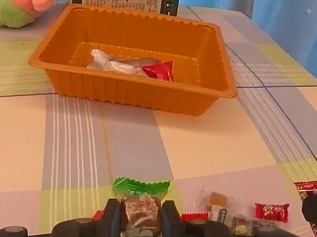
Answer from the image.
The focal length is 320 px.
> Distance of the small red foil sweet at (x=272, y=212) from the lens? Answer in centimeters.
31.2
> Does a 10 cm opening suffice to grasp the orange ribbed plastic tray at (x=134, y=99) across its width? Return a boolean.
False
> From where this photo was taken, how far away is the red triangular packet at (x=159, y=70)? Answer in centimeters.
45.5
